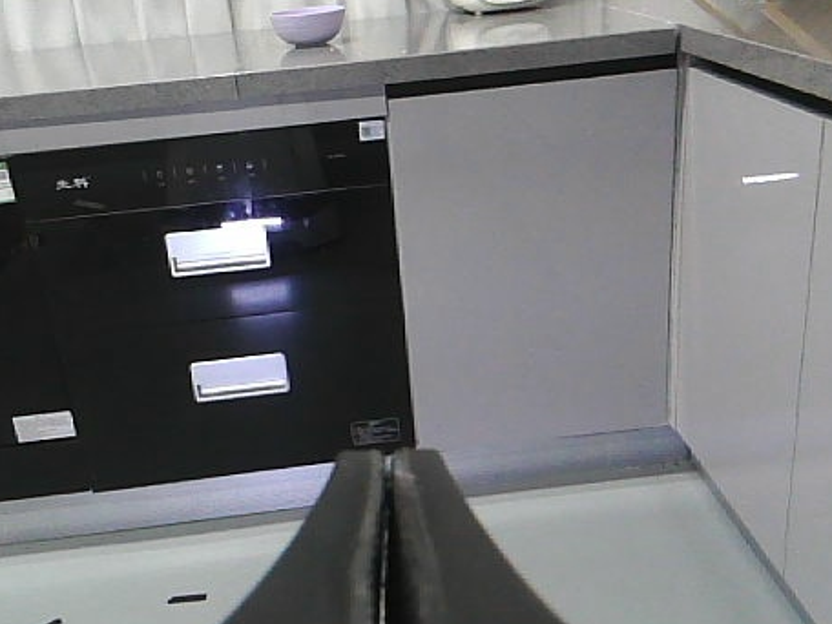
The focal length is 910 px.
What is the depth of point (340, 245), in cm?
150.2
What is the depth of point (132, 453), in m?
1.624
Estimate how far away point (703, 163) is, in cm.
137.7
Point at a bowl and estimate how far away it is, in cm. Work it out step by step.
Location: (311, 26)
Opposite edges: (275, 29), (340, 23)
Size in the image = √((340 − 275)² + (29 − 23)²) = 65 px
Actual size ≈ 11.2 cm
Depth = focal length × actual size / size in the image = 910 × 11.2 / 65 = 156.8 cm
